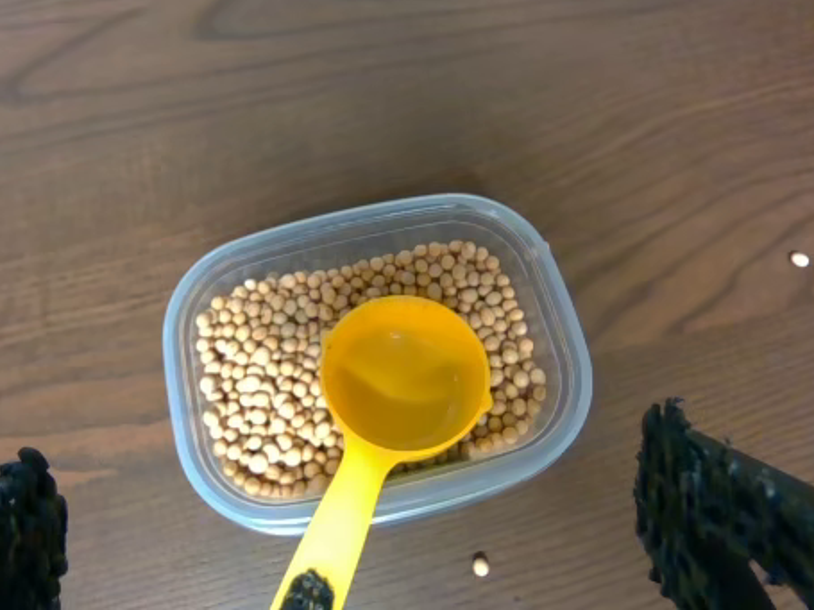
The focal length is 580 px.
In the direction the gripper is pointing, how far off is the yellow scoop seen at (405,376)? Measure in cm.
12.5cm

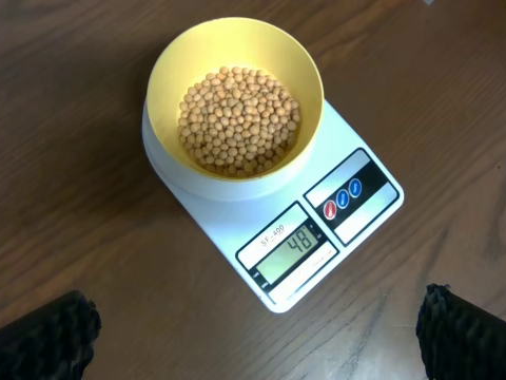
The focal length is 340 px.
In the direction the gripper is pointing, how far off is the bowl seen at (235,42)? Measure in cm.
21.0cm

